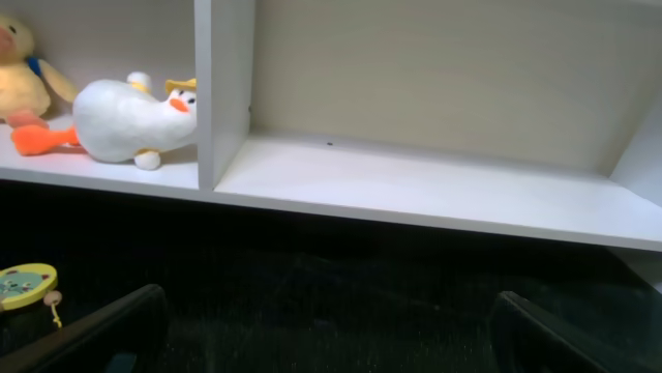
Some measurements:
[request] how far away is pixel column 521, row 98 from the camera in this shot
Answer in millimetres. Digits only.
[reply] 456
[request] Distance from camera: which is greater, pixel column 546, row 38 or the rattle drum located at column 25, row 285?
[reply] pixel column 546, row 38
[request] Can you tell how far pixel column 142, row 61 is from the camera in millimetres? Digits only.
[reply] 411
[request] Work out how far pixel column 440, row 187 is from the camera's viewpoint. Answer in millimetres. Digits only.
[reply] 372
